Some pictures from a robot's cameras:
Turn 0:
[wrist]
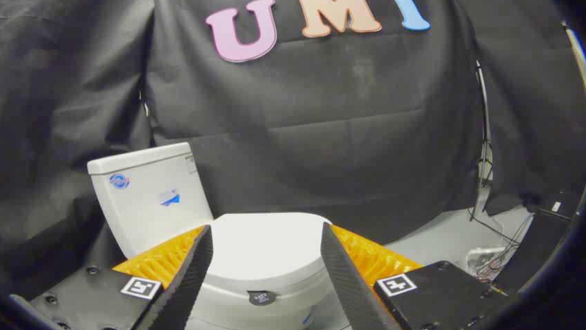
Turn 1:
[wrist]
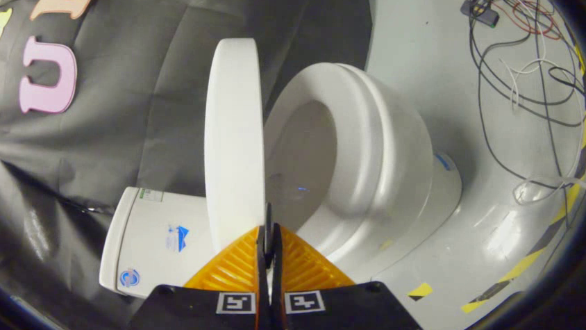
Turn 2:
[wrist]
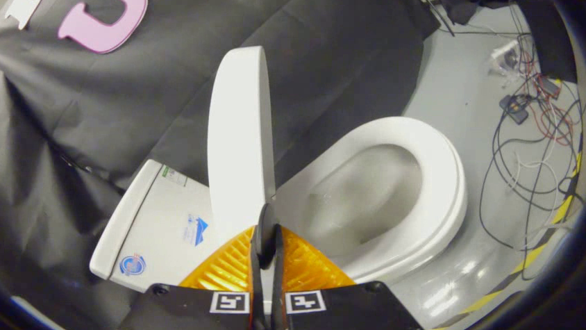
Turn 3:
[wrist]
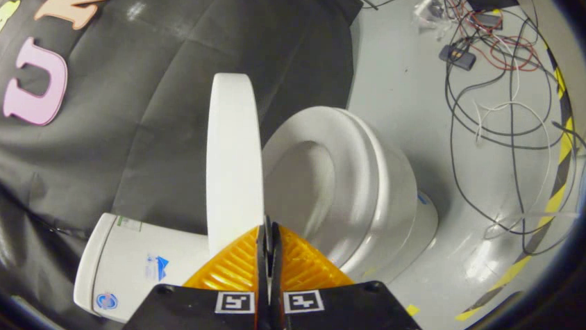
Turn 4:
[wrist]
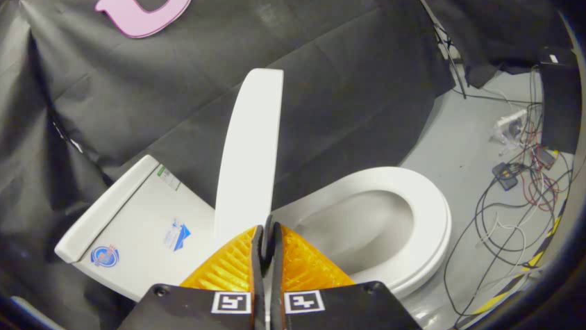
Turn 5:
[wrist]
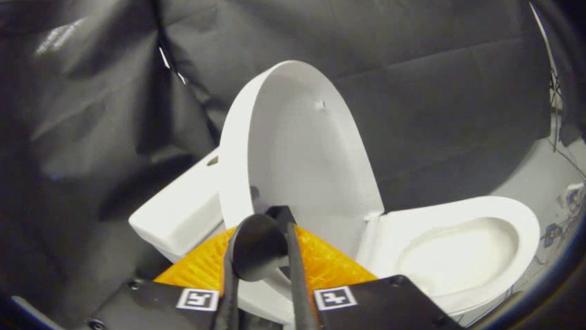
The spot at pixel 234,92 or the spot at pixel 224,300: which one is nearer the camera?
the spot at pixel 224,300

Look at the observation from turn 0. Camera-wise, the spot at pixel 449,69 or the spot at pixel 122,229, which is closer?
the spot at pixel 122,229

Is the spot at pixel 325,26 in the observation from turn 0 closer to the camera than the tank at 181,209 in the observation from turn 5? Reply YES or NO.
NO

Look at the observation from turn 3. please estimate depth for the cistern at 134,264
30.1cm

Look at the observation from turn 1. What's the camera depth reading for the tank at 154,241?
35.7cm

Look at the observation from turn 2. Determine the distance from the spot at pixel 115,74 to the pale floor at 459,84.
117.0cm

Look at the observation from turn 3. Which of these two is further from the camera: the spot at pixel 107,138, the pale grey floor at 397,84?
the pale grey floor at 397,84

